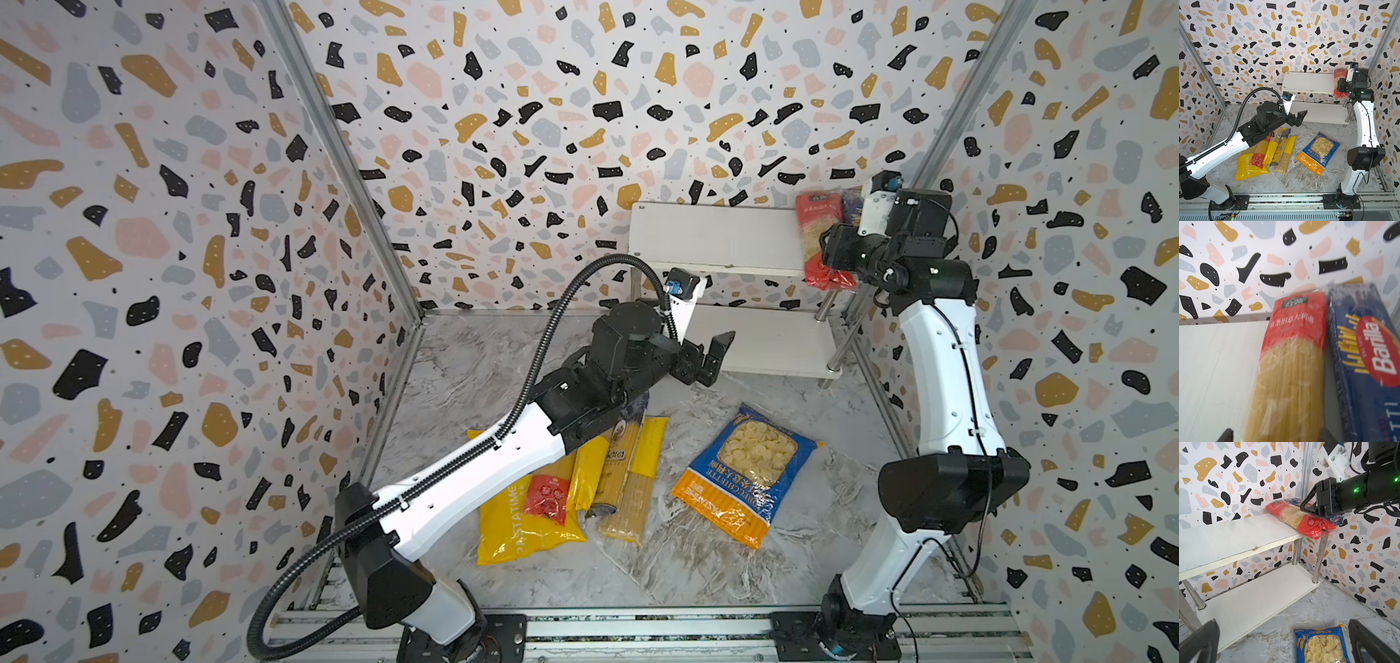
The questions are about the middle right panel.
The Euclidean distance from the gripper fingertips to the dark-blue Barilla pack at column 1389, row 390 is 0.093 metres.
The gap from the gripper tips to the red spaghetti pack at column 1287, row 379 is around 0.055 metres.
